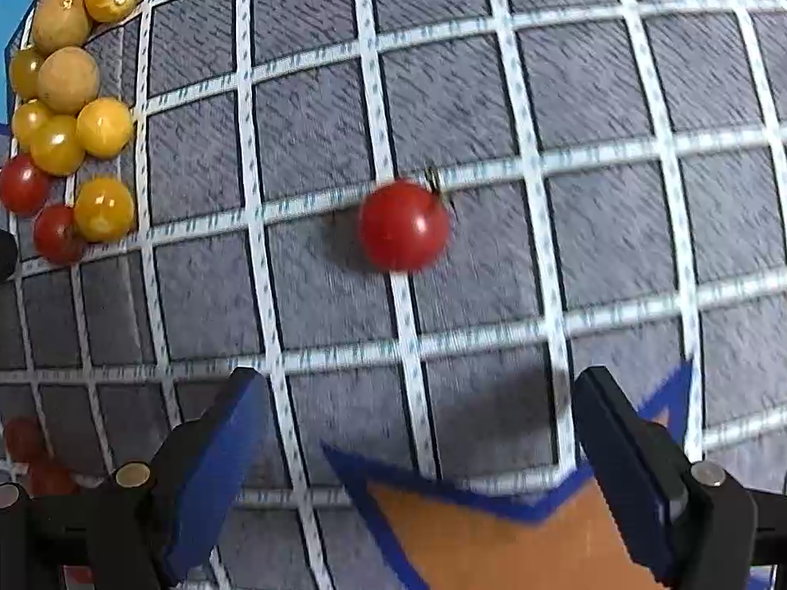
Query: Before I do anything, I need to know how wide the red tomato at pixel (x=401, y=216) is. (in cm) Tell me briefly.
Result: Side to side, the width of the red tomato at pixel (x=401, y=216) is about 2.3cm.
